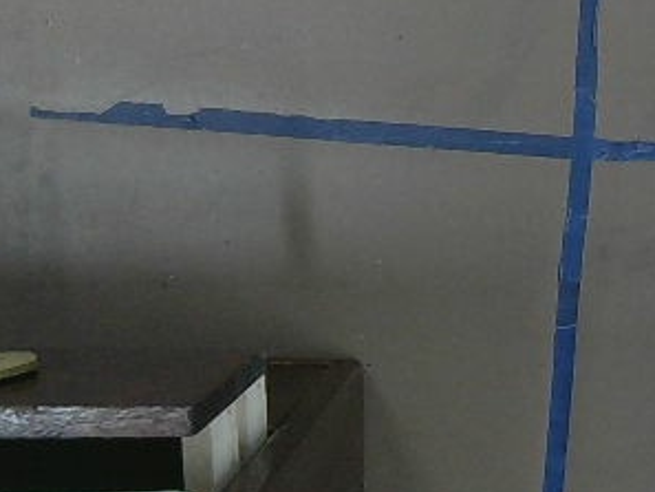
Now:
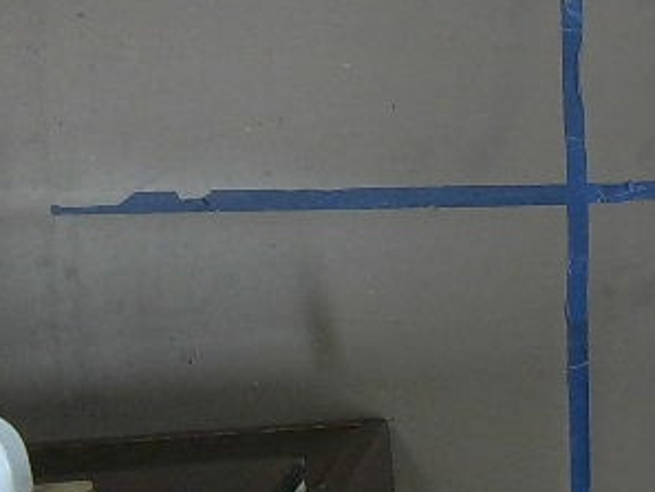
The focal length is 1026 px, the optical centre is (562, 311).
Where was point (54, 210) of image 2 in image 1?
[32, 112]
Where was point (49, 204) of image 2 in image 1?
[28, 105]
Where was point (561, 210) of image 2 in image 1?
[564, 164]
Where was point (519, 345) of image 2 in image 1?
[506, 299]
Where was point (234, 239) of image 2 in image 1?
[219, 161]
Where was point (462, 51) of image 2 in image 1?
out of view
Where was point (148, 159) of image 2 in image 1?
[136, 68]
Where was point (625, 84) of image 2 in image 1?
[642, 38]
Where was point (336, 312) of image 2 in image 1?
[319, 247]
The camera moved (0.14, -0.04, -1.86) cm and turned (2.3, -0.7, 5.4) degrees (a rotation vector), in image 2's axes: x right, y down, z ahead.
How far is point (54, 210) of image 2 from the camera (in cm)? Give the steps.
In image 1: (32, 112)
Lens distortion: small
With the camera's turn undone = (32, 112) rotated by (-2.3, 0.7, -5.4) degrees = (37, 205)
Disparity in x = 37 - 54 = -17 px
Pixels from centre = 37 - 562 = -525 px
Depth = (focal length × move right - pixels from centre × move ahead) / disparity = (1026 × 0.14 - (-525) × (-1.86)) / (-17) = (143.64 - 976.5) / (-17) = -832.86 / (-17) = 49.0 cm
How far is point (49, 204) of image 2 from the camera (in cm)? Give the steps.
In image 1: (28, 105)
Lens distortion: small
With the camera's turn undone = (28, 105) rotated by (-2.3, 0.7, -5.4) degrees = (32, 198)
Disparity in x = 32 - 49 = -17 px
Pixels from centre = 32 - 562 = -530 px
Depth = (focal length × move right - pixels from centre × move ahead) / disparity = (1026 × 0.14 - (-530) × (-1.86)) / (-17) = (143.64 - 985.8) / (-17) = -842.16 / (-17) = 49.5 cm
